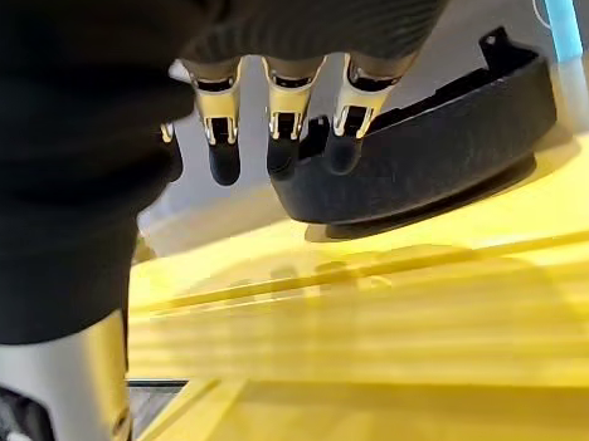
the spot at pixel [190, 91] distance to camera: 6.4 cm
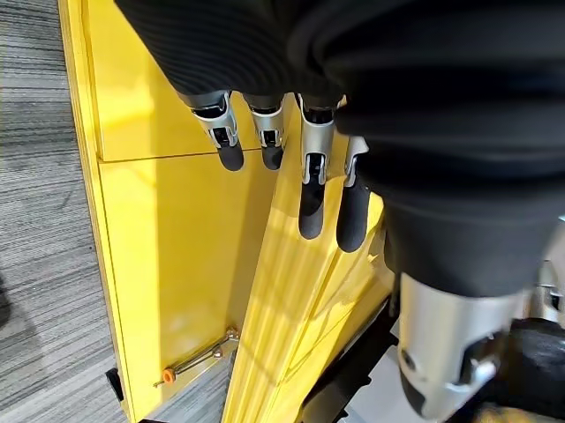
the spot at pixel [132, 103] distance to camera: 37.1 cm
